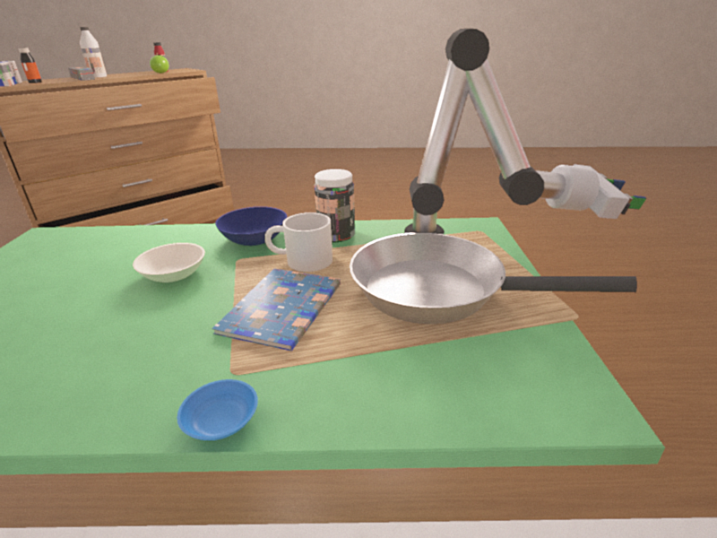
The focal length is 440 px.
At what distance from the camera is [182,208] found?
6.598 feet

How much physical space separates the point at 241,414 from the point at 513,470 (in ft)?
2.897

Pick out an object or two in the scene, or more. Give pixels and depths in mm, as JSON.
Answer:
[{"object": "pan", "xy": [450, 278], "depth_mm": 730}, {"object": "jar", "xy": [336, 202], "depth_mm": 825}, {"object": "bowl", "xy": [169, 262], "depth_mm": 798}]

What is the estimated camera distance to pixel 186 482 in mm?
1097

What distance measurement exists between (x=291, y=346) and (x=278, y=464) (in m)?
0.161

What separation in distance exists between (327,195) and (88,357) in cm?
46.2

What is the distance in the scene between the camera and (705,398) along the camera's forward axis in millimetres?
1296

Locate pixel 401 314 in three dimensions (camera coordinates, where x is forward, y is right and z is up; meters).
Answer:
(0.620, 0.062, -0.064)

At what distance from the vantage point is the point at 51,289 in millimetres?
740

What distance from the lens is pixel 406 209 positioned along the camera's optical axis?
2.674m

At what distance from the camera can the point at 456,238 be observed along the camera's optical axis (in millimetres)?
771

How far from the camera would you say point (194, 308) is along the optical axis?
0.679m

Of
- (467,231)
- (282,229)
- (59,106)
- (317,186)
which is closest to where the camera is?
(282,229)

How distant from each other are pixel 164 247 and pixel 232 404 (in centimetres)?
41.7

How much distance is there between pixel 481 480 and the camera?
3.554 ft

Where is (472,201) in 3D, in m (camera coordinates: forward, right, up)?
(2.767, 0.724, 0.429)

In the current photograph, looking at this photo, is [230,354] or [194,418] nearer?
[194,418]
